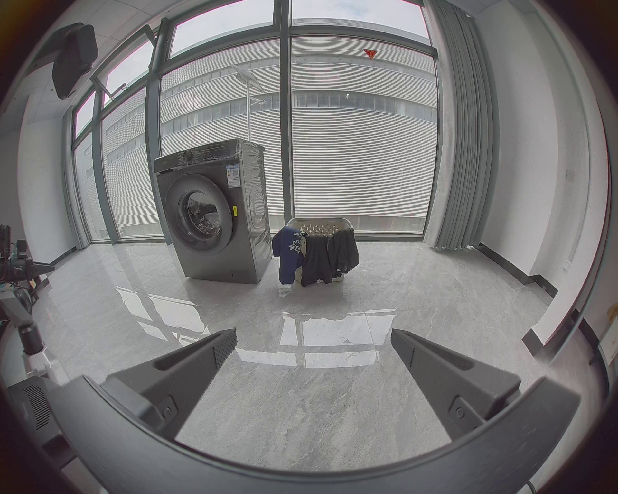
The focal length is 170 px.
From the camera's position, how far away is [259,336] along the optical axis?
0.69 metres

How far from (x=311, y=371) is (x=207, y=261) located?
2.841 feet

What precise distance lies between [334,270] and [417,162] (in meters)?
1.40

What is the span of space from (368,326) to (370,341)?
8.3 centimetres

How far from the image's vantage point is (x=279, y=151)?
1.36 m

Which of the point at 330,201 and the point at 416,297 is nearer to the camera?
the point at 416,297

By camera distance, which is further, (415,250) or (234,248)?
(415,250)

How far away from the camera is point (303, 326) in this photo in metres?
0.75

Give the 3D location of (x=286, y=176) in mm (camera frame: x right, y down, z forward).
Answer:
(-194, -590, 1332)

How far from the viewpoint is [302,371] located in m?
0.55

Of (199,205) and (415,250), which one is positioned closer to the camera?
(199,205)

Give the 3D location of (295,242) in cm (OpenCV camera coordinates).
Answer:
(-7.2, -2.3, 88.7)

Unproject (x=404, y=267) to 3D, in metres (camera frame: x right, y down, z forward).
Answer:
(0.725, 0.162, 1.180)

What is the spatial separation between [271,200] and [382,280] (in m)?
1.19

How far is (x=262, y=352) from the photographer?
61.6cm

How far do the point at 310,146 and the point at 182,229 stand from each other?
121.5 cm

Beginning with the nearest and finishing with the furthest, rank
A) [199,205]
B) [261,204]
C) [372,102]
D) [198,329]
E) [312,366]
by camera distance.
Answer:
1. [312,366]
2. [198,329]
3. [199,205]
4. [261,204]
5. [372,102]

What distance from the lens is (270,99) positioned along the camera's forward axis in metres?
1.16

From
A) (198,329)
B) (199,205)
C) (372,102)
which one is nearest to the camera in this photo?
(198,329)

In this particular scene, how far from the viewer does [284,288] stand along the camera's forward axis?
1009 millimetres

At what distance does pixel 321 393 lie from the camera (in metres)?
0.47

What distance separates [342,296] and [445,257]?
1.15 meters

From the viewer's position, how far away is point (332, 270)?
3.074 ft
